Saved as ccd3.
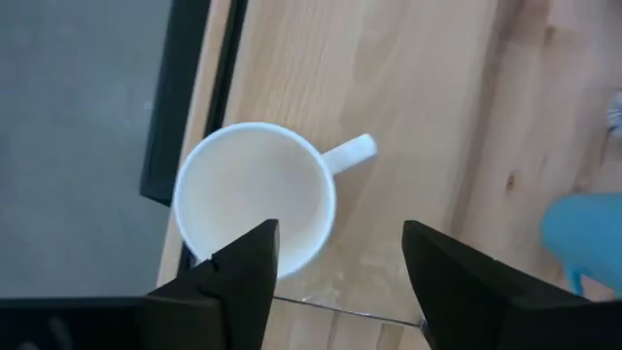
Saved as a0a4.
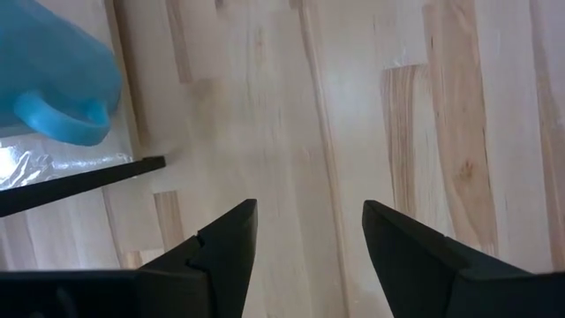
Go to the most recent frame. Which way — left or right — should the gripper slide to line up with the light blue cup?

Left

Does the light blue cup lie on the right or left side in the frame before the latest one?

Right

